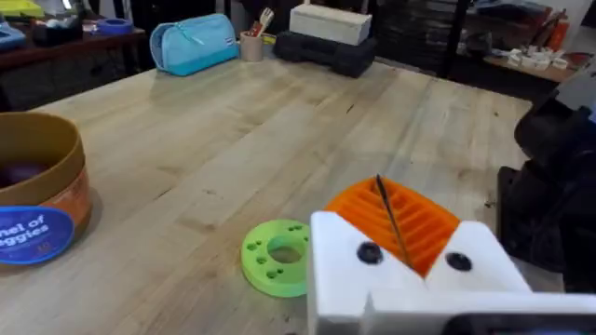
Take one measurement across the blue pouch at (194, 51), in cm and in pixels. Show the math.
True size ≈ 11.1 cm
Edge pixels: (188, 19), (198, 70)
Size in pixels = √((198 − 188)² + (70 − 19)²) = 52 px
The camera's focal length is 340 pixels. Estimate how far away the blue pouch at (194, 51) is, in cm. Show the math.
Depth = focal length × true size ÷ size in pixels = 340 × 11.1 ÷ 52 = 72.6 cm
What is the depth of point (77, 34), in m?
1.16
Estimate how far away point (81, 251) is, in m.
0.34
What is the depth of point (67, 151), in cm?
36.1
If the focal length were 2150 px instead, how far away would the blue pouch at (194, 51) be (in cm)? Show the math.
Depth = focal length × true size ÷ size in pixels = 2150 × 11.1 ÷ 52 = 458.9 cm
